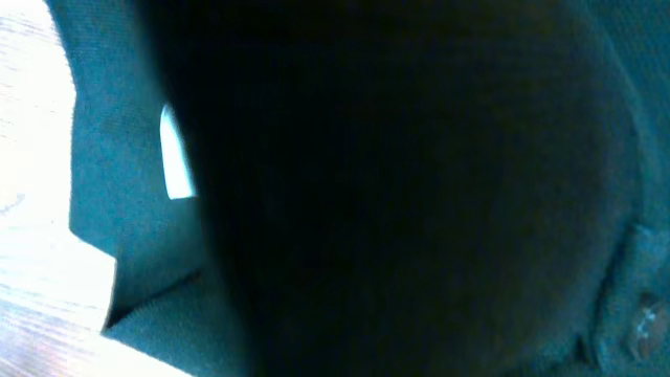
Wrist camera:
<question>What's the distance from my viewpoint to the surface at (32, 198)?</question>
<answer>about 18.7 cm</answer>
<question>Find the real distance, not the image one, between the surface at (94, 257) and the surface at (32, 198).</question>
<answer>about 4.8 cm</answer>
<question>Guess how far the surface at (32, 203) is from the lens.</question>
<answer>about 18.8 cm</answer>
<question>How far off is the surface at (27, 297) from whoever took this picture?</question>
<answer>about 20.5 cm</answer>
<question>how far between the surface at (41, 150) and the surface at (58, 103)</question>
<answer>about 2.9 cm</answer>
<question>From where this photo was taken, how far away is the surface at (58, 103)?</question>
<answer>about 16.9 cm</answer>
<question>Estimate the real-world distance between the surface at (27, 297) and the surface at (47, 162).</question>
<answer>about 9.1 cm</answer>
